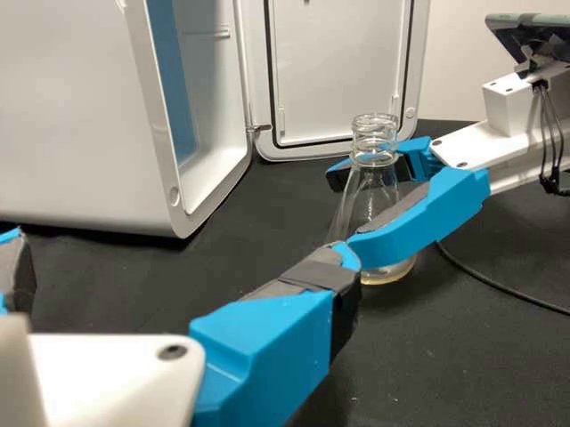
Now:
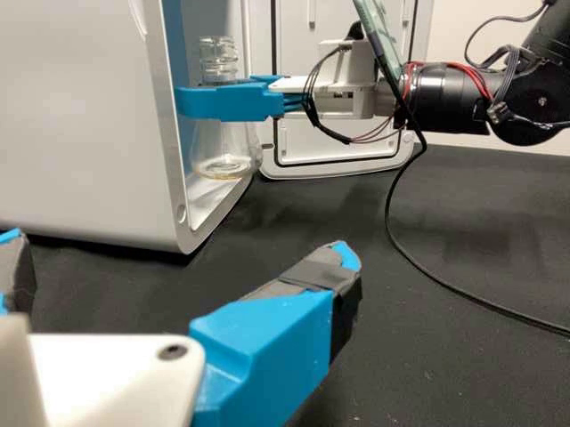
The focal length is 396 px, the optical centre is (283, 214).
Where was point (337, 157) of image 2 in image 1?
[337, 136]
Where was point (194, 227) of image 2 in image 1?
[190, 210]
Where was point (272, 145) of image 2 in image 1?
[270, 126]
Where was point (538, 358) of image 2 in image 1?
[548, 333]
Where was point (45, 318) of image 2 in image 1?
[40, 307]
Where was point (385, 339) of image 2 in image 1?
[386, 318]
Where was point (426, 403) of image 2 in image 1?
[429, 381]
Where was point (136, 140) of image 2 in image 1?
[123, 122]
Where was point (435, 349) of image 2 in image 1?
[439, 326]
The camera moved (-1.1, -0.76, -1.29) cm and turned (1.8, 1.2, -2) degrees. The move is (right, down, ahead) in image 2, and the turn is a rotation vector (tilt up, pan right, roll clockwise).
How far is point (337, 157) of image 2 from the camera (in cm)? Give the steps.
Same point in image 1: (337, 136)
Lens distortion: small
Corrected for the turn = (337, 136) rotated by (-1.8, -1.2, 2) degrees = (331, 151)
Parallax in x = 331 − 337 = -6 px, too small to triangulate
Depth ≈ 64.2 cm
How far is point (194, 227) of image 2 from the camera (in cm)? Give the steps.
Same point in image 1: (190, 210)
Lens distortion: small
Corrected for the turn = (190, 210) rotated by (-1.8, -1.2, 2) degrees = (181, 219)
Parallax in x = 181 − 194 = -13 px
Pixels from centre = 181 − 283 = -102 px
Depth = (focal length × move right − pixels from centre × move ahead) / parallax = (396 × (-1.1) − (-102) × (-1.29)) / (-13) = (-435.6 − 131.58) / (-13) = -567.18 / (-13) = 43.6 cm
